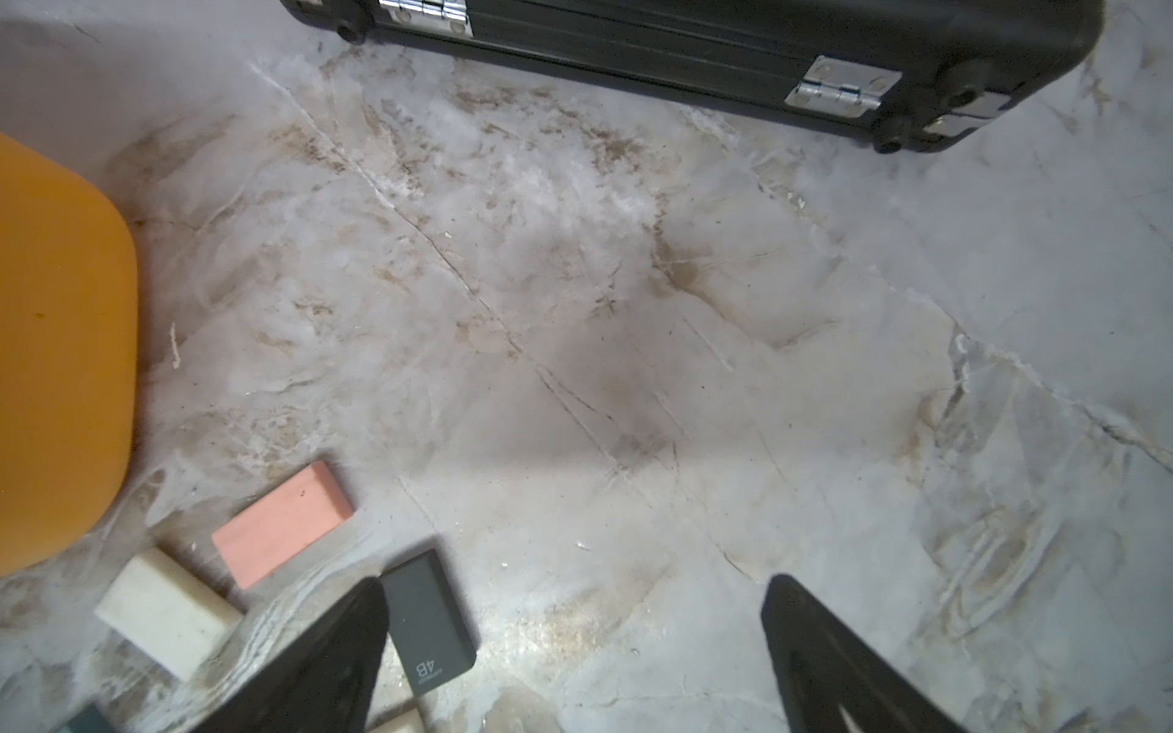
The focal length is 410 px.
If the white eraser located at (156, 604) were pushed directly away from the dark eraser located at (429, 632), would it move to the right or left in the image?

left

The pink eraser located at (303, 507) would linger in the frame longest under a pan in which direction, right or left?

left

